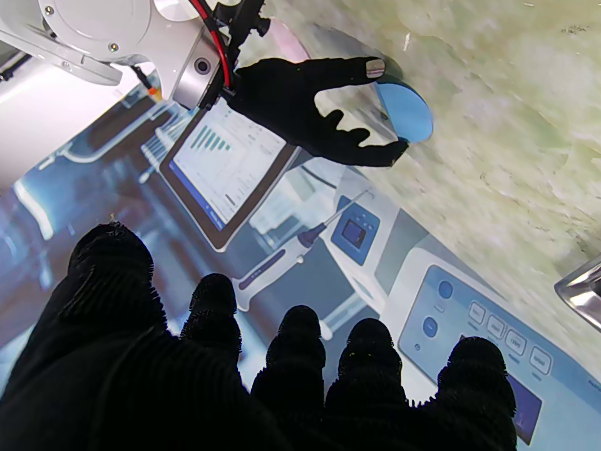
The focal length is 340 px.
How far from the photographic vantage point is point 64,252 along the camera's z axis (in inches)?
37.96

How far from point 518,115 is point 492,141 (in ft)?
0.143

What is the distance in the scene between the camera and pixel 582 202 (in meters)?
0.238

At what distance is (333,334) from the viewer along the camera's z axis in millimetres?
650

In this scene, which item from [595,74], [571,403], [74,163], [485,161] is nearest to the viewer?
[595,74]

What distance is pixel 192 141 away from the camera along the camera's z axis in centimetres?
99.2

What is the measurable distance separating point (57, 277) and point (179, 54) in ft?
3.064

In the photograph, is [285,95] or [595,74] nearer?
[595,74]

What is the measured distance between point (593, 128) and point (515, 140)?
60mm

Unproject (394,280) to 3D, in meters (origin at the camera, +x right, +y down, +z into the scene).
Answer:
(0.176, 0.103, 0.656)

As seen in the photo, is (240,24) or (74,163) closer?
(240,24)

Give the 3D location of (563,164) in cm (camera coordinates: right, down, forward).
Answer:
(16.6, -3.8, 22.4)

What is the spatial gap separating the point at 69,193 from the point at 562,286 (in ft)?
4.029

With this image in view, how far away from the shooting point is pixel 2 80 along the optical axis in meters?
1.167

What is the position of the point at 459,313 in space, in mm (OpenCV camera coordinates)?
(273, 152, 607)

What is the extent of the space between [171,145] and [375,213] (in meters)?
0.655

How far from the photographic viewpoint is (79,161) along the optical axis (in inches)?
42.70

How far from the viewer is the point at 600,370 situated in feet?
1.471

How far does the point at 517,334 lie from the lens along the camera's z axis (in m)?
0.577

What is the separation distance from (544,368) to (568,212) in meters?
0.413

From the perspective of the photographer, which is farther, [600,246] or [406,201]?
[406,201]

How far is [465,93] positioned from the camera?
249 millimetres

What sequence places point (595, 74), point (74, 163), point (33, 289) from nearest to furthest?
point (595, 74)
point (33, 289)
point (74, 163)
